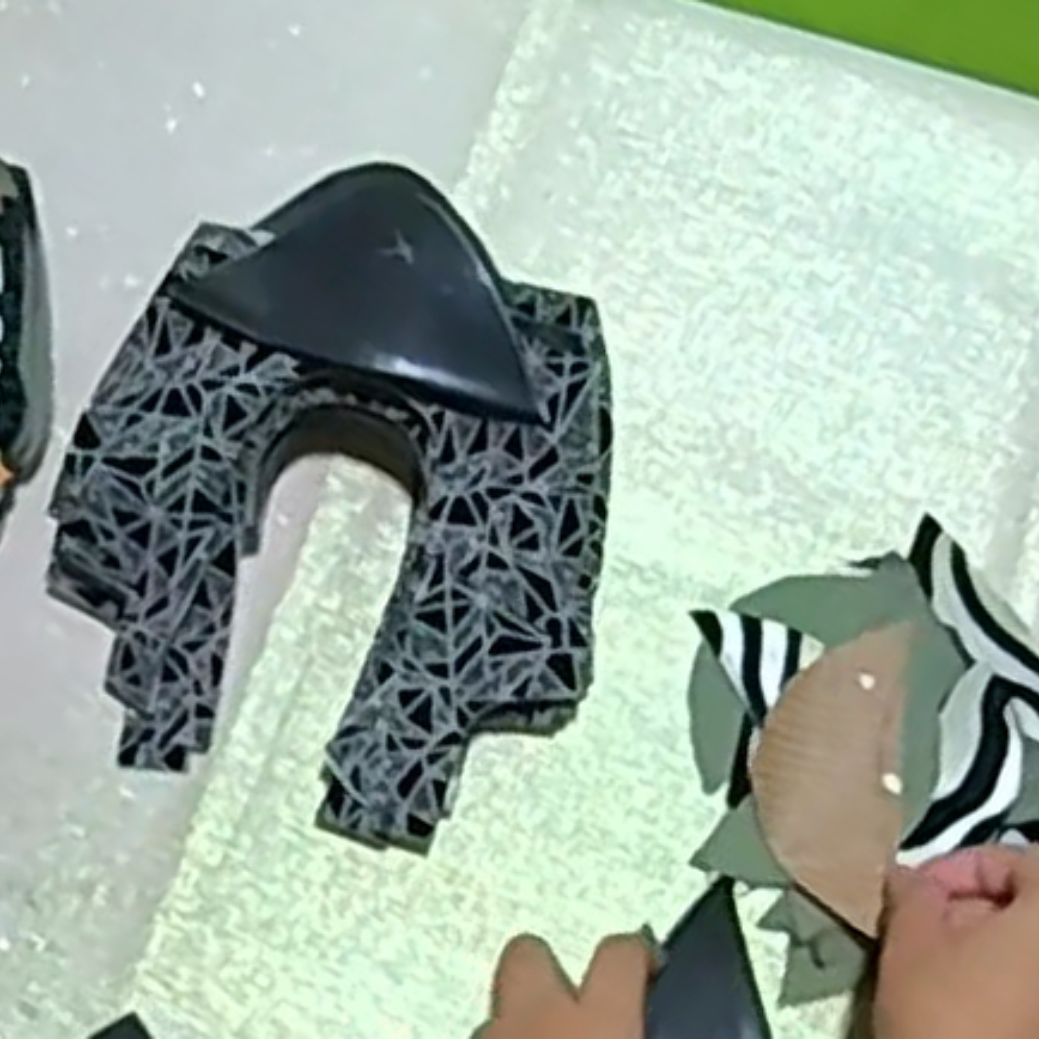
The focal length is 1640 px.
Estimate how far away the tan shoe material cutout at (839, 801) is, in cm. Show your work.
Opposite edges: (881, 627), (867, 939)
True size ≈ 11.1 cm
Apparent size = √((881 − 867)² + (939 − 627)²) = 312 px
Depth = focal length × true size ÷ apparent size = 1640 × 11.1 ÷ 312 = 58.3 cm
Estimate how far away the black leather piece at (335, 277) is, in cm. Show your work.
Opposite edges: (173, 284), (541, 400)
True size ≈ 13.6 cm
Apparent size = √((541 − 173)² + (400 − 284)²) = 386 px
Depth = focal length × true size ÷ apparent size = 1640 × 13.6 ÷ 386 = 57.8 cm
